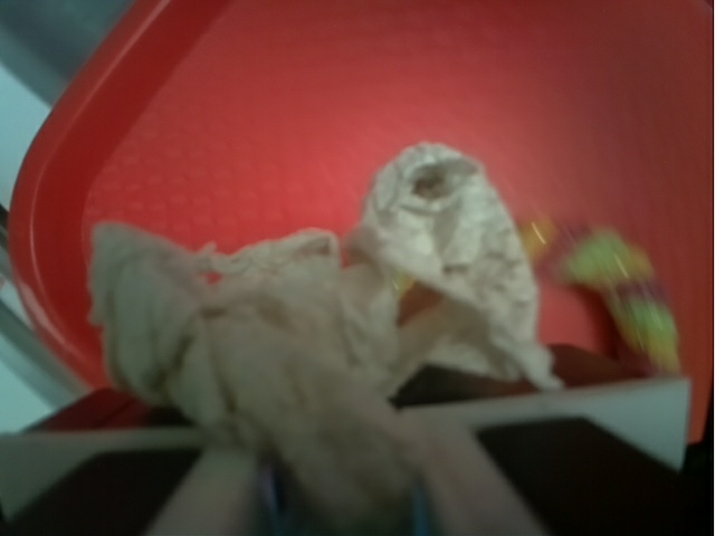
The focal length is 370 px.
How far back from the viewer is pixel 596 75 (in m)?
0.11

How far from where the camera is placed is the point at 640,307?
4.46 inches

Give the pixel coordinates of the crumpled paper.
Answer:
(303, 336)

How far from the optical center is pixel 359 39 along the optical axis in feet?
0.39

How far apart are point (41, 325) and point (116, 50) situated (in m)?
0.09

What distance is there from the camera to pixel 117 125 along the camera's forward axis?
12.1 centimetres

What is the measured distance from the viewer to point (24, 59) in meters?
0.13

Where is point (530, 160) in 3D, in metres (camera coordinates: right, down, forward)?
(0.062, -0.037, 0.117)

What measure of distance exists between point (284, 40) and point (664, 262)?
14.8 cm

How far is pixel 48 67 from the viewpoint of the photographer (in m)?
0.13

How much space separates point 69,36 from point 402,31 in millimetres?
124

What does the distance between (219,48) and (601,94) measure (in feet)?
0.42

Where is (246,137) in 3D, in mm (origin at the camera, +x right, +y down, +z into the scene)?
(-31, -45, 122)

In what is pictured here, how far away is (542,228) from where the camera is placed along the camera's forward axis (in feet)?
0.38

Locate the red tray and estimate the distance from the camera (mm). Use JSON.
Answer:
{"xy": [336, 101], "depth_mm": 119}

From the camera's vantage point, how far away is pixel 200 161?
4.84 inches
